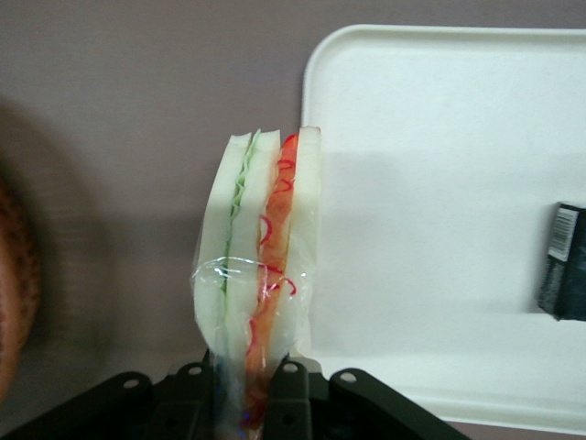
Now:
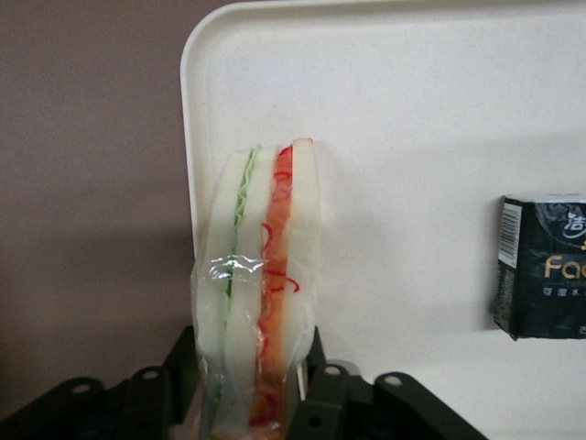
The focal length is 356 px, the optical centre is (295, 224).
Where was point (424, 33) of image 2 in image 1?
[509, 61]
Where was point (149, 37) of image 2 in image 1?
[278, 44]
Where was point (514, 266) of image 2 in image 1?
[564, 260]
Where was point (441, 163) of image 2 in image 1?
[509, 170]
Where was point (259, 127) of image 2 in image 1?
[361, 127]
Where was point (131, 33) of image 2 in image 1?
[263, 39]
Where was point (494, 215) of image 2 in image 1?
[548, 218]
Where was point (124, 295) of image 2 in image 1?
hidden
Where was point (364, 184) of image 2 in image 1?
[443, 182]
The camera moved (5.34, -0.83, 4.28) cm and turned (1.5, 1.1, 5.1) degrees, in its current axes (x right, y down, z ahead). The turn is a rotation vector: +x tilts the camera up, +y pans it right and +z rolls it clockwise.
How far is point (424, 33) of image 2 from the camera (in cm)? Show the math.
Match in image 1: (509, 61)
Lens distortion: small
With the camera's turn undone = (509, 61) rotated by (-1.5, -1.1, -5.1) degrees = (483, 56)
Shift in x = 483 - 424 = 59 px
Pixels from centre = 483 - 295 = 188 px
Depth = (focal length × move right - pixels from centre × move ahead) / shift = (356 × 5.34 - 188 × 4.28) / 59 = (1901.04 - 804.64) / 59 = 1096.4 / 59 = 18.6 cm
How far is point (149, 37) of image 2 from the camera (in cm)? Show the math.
Match in image 1: (278, 44)
Lens distortion: small
With the camera's turn undone = (278, 44) rotated by (-1.5, -1.1, -5.1) degrees = (256, 58)
Shift in x = 256 - 149 = 107 px
Pixels from centre = 256 - 295 = -39 px
Depth = (focal length × move right - pixels from centre × move ahead) / shift = (356 × 5.34 - (-39) × 4.28) / 107 = (1901.04 - (-166.92)) / 107 = 2067.96 / 107 = 19.3 cm
